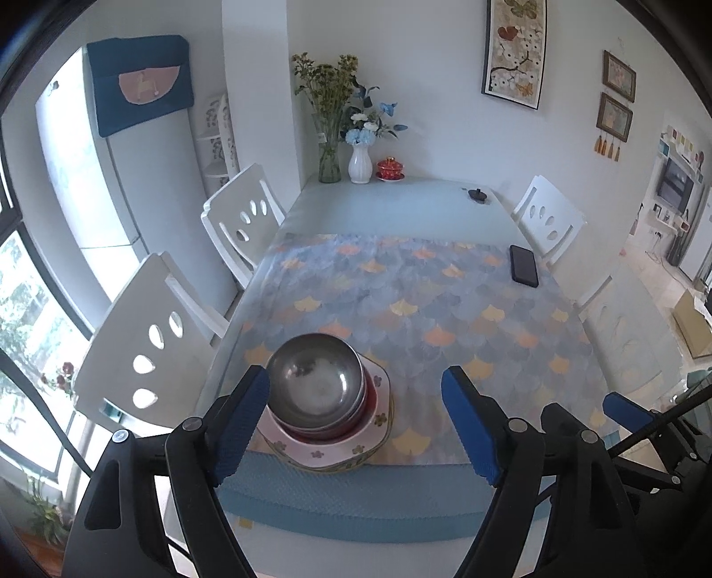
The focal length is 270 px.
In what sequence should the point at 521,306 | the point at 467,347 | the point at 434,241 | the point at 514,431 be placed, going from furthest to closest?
the point at 434,241 → the point at 521,306 → the point at 467,347 → the point at 514,431

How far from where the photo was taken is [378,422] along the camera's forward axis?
0.330 meters

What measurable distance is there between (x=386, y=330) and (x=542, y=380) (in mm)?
319

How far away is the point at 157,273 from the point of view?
0.435 metres

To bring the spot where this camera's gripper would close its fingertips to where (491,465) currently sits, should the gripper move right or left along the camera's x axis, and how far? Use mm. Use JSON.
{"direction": "right", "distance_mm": 43}

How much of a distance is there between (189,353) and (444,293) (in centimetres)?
55.9

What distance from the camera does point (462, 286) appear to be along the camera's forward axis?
578 millimetres

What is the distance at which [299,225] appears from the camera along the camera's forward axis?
0.778 metres

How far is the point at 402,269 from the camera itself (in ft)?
2.038

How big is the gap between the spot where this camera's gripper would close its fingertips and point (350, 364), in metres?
0.182

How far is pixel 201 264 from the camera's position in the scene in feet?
3.982

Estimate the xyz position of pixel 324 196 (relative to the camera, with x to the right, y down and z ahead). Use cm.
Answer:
(-10.2, -35.8, 92.1)

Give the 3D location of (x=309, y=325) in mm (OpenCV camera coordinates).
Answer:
(-81, 53, 506)

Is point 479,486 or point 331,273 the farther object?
point 331,273

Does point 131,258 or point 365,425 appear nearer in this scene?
point 365,425

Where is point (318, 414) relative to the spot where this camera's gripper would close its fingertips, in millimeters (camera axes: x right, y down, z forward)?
(-39, 97, 156)

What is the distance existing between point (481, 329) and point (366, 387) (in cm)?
30.0

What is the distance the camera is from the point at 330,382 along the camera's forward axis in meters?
0.316

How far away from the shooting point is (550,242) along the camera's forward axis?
2.386 ft

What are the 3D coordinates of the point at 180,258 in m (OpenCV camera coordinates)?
(-0.772, -0.174, 1.047)

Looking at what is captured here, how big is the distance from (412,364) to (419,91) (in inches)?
38.12

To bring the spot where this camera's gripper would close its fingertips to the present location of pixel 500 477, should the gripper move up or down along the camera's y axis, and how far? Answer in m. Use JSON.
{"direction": "down", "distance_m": 0.018}

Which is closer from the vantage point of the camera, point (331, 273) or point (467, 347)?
point (467, 347)

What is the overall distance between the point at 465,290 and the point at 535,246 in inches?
19.08

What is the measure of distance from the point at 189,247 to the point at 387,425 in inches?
46.78

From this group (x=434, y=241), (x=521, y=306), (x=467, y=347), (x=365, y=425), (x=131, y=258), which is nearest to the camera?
(x=365, y=425)

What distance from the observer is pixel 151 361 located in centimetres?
39.4
